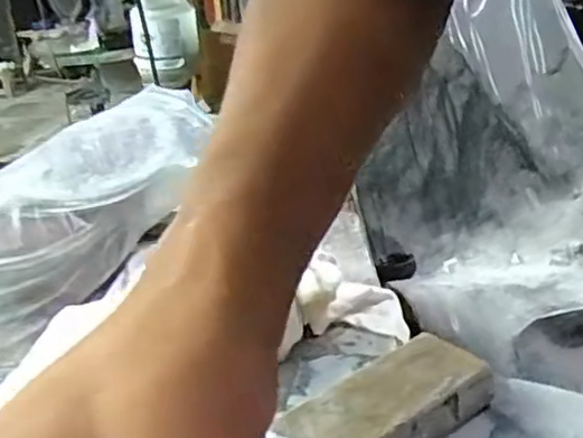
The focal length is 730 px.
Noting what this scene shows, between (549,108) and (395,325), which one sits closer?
(395,325)

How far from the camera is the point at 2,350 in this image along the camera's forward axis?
426 millimetres

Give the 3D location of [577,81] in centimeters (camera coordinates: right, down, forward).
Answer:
(21.9, -10.5, 55.1)

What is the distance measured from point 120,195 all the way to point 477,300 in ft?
0.748

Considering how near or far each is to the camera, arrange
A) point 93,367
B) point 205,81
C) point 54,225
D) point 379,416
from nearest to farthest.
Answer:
point 93,367 < point 379,416 < point 54,225 < point 205,81

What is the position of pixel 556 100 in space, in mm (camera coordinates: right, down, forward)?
(205, -92, 559)

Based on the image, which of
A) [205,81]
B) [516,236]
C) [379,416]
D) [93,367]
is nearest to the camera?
[93,367]

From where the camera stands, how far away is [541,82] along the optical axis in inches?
21.98

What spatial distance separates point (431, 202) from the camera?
0.541 metres

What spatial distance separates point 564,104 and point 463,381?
0.319 meters

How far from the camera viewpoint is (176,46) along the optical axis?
5.326ft

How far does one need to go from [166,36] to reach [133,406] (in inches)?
58.87

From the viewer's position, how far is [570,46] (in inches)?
21.52

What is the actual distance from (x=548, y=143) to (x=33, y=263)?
0.369 metres

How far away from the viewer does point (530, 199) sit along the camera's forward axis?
53.5cm

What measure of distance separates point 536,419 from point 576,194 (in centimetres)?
25.3

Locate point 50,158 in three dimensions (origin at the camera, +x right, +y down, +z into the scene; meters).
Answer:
(-0.159, -0.040, 0.486)

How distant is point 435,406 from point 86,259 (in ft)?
0.788

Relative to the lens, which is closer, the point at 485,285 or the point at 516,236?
the point at 485,285

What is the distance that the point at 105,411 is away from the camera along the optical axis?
0.185 meters

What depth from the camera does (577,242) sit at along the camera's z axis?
0.497 m

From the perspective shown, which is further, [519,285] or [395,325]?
[519,285]

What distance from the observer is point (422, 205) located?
54.0 cm
